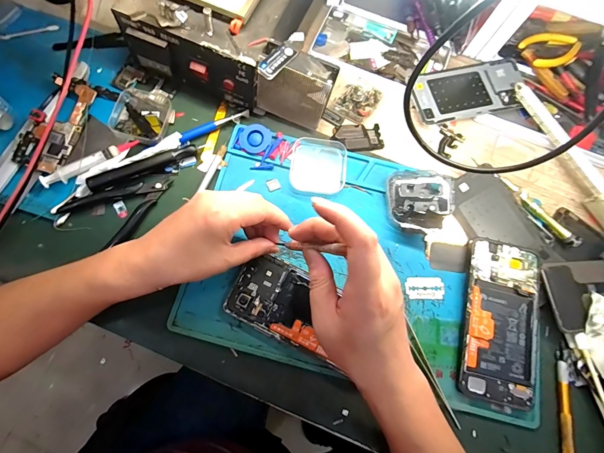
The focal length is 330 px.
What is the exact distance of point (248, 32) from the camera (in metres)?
0.337

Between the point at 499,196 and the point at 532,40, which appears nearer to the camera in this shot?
the point at 499,196

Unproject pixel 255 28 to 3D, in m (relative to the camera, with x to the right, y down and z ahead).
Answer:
(-0.051, -0.210, 0.340)

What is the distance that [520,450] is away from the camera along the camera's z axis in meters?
0.340

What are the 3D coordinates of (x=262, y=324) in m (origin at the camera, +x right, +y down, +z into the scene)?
(-0.042, 0.100, 0.333)

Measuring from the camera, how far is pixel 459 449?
0.277 metres

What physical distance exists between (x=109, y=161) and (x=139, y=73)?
0.132m

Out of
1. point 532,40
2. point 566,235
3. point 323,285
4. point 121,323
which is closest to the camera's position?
point 323,285

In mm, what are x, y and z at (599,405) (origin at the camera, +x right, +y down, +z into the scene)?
(292, 177, 355)

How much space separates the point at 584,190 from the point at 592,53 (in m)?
0.176

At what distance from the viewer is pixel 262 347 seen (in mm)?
332

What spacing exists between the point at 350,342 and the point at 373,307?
1.25 inches

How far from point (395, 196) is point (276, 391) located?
24.6 centimetres

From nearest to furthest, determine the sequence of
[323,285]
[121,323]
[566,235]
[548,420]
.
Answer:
[323,285] < [121,323] < [548,420] < [566,235]

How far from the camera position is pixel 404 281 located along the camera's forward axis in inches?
14.60

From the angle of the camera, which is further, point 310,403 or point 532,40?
point 532,40

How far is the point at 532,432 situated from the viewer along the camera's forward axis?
0.345 metres

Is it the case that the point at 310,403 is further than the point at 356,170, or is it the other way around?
the point at 356,170

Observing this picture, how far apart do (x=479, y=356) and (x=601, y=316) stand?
5.47 inches

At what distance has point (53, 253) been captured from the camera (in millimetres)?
334

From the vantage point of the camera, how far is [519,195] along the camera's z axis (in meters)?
0.404

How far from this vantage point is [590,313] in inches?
14.56

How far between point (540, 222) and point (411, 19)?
1.021ft
